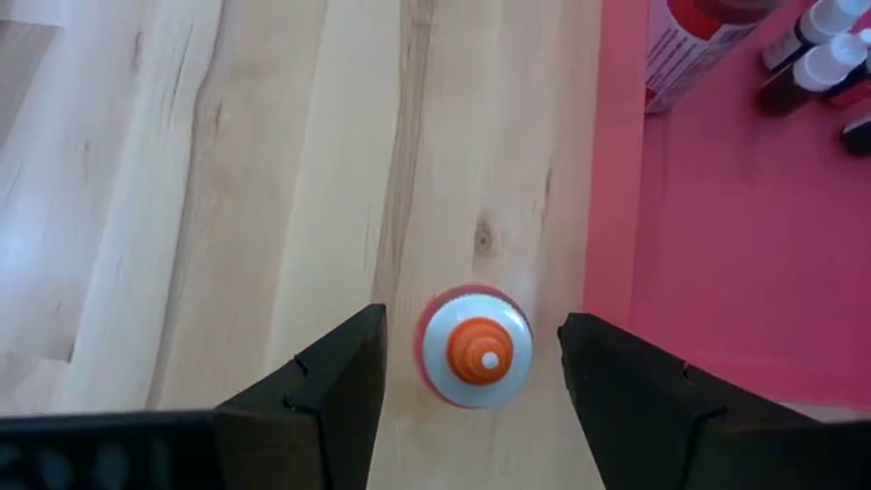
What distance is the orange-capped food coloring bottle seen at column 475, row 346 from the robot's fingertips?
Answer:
0.5 cm.
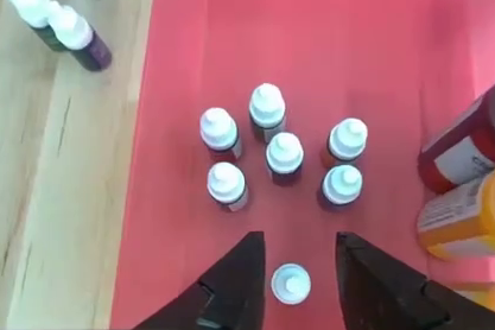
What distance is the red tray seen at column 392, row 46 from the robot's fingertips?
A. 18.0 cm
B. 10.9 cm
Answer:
A. 18.0 cm
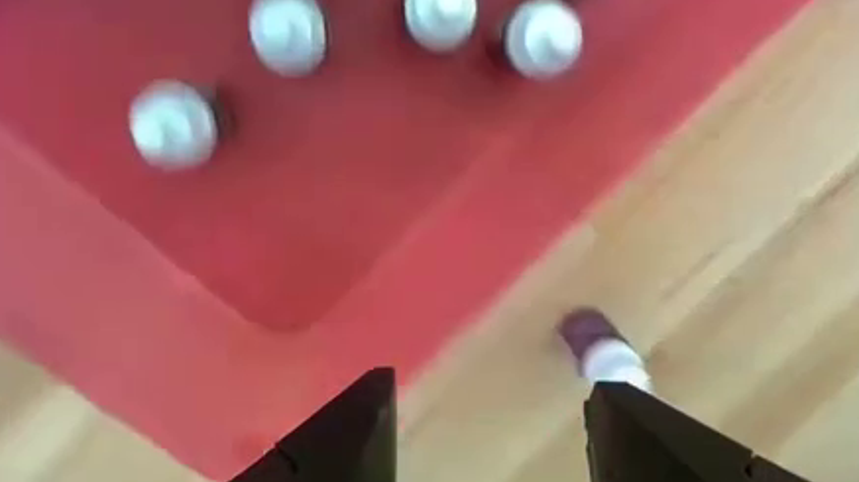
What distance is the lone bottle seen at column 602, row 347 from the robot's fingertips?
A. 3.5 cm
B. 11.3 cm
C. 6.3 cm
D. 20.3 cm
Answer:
B. 11.3 cm
